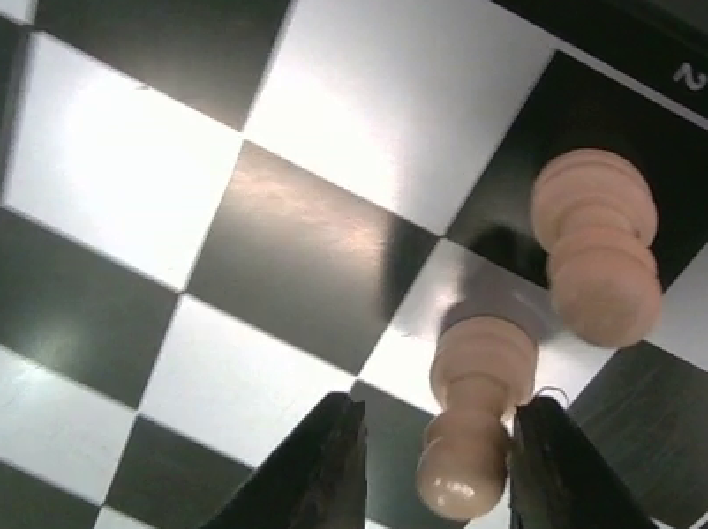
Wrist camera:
grip width for the white pawn seen at (590, 198) ... 11 mm.
depth reading for the board seen at (221, 99) ... 95 mm.
